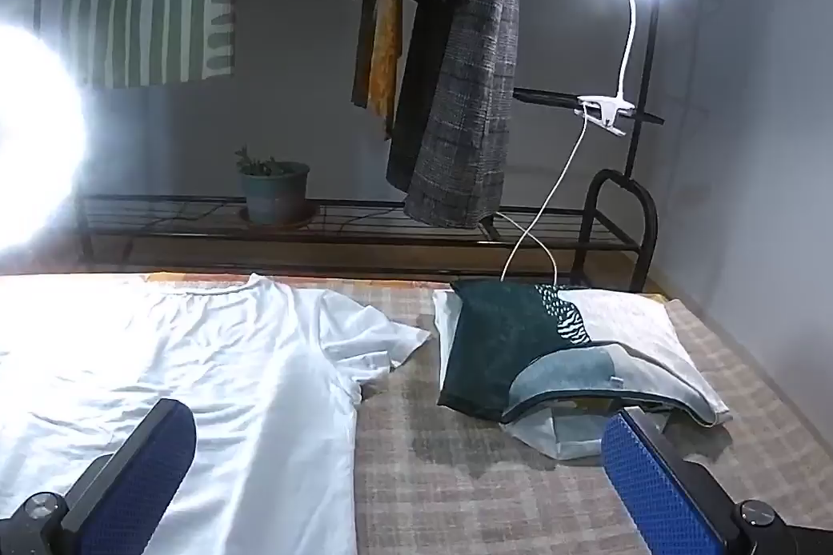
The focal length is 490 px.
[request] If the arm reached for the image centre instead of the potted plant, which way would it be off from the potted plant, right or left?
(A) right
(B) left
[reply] A
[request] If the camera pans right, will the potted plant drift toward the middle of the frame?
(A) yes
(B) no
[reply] B
